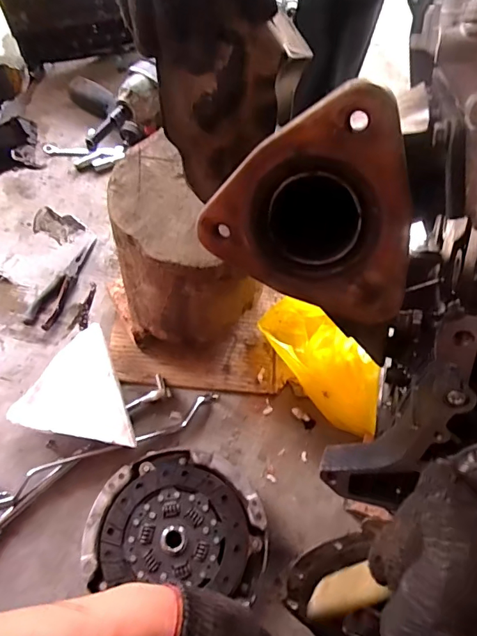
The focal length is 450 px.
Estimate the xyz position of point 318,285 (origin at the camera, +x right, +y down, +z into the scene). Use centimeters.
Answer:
(5.0, -2.1, 28.6)

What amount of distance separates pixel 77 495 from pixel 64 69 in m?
0.923

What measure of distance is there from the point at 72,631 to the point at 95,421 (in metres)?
0.338

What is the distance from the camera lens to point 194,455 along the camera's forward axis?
2.132 ft

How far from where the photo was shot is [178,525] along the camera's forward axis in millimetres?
604

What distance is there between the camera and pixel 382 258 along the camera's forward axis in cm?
26.0

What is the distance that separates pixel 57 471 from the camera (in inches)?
25.19

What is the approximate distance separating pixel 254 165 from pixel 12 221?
2.416 ft

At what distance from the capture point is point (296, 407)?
2.371ft

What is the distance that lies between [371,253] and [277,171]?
0.071m

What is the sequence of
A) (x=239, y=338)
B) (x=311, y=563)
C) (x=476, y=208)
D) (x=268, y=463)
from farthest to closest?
(x=239, y=338), (x=268, y=463), (x=311, y=563), (x=476, y=208)

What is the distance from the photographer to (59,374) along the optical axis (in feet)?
2.162

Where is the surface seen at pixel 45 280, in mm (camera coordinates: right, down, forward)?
(-337, -65, 789)

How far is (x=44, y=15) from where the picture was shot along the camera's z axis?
0.955 meters

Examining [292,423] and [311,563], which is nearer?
[311,563]

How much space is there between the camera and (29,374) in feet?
2.345

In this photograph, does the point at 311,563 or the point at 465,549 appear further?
the point at 311,563

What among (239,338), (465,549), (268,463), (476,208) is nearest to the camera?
(465,549)

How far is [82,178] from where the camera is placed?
2.976 ft

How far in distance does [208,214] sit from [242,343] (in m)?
0.492

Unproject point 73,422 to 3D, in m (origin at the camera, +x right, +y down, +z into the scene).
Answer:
(-0.230, 0.146, 0.634)

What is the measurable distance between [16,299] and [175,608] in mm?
594

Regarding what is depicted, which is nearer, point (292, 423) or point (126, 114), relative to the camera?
point (126, 114)
